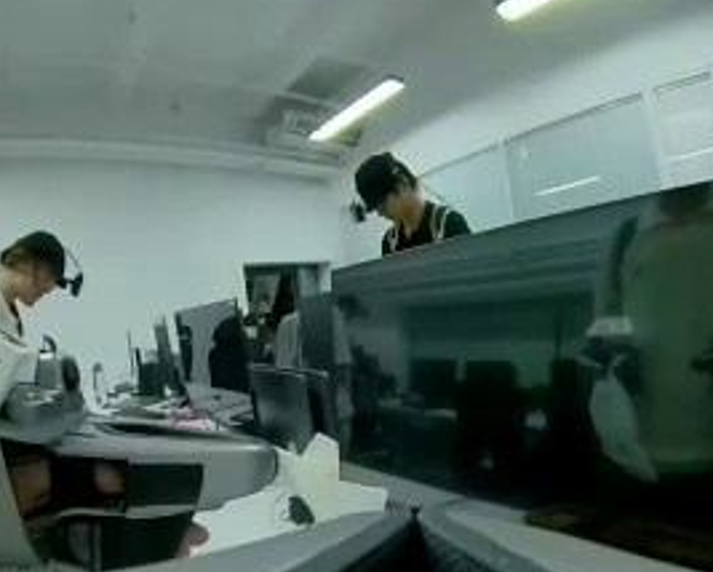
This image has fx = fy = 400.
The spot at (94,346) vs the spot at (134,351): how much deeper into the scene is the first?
0.6 m
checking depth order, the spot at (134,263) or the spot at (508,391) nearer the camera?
the spot at (508,391)
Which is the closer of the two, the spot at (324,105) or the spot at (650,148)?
the spot at (650,148)
